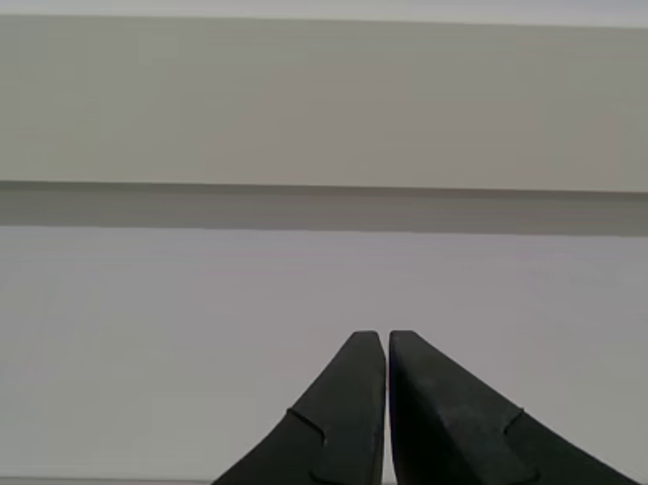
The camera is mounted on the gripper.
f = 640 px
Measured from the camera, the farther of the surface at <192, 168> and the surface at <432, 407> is the surface at <192, 168>.
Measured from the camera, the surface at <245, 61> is eighteen inches away.
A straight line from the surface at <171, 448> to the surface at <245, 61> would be fourteen inches long.
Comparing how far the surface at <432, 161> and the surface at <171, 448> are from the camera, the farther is the surface at <171, 448>.
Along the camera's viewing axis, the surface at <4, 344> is twenty-two inches out.
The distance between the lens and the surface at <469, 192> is twenty-one inches.
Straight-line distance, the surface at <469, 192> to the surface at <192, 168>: nine inches.
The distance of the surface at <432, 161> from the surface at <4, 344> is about sixteen inches.
